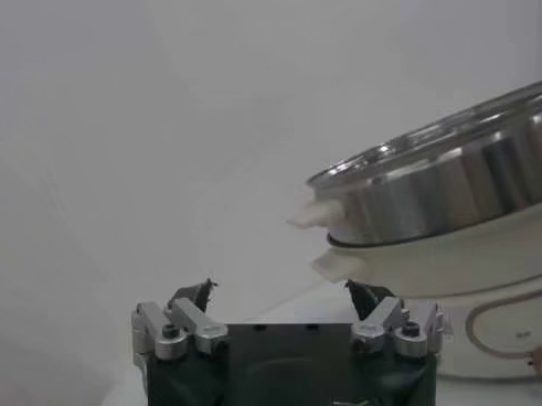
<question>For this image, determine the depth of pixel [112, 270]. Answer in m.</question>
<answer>About 0.617 meters.</answer>
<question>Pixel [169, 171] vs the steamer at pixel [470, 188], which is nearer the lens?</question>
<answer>The steamer at pixel [470, 188].</answer>
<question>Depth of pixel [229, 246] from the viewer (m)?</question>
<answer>About 0.675 meters.</answer>
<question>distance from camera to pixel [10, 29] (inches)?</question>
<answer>About 22.1 inches.</answer>
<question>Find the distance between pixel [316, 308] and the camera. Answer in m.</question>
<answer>About 0.641 meters.</answer>
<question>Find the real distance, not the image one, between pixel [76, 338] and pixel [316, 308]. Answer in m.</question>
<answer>About 0.414 meters.</answer>
